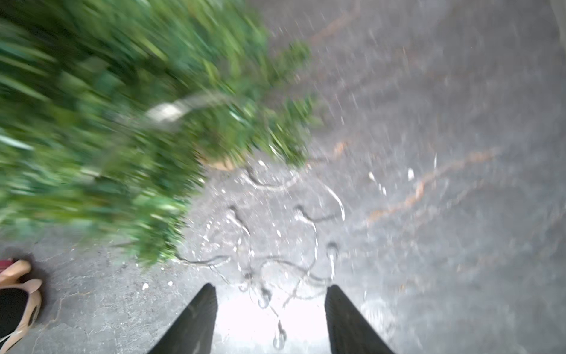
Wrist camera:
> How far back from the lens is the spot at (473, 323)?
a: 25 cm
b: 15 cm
a
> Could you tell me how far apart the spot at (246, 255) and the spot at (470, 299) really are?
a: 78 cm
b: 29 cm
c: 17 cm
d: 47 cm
b
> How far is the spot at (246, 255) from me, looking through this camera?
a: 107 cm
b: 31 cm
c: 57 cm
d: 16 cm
b
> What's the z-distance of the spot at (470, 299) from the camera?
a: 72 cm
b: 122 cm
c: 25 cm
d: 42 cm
c
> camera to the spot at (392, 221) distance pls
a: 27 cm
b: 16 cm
a
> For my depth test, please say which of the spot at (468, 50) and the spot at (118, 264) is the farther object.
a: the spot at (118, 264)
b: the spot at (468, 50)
a
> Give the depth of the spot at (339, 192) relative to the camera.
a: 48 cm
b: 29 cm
b
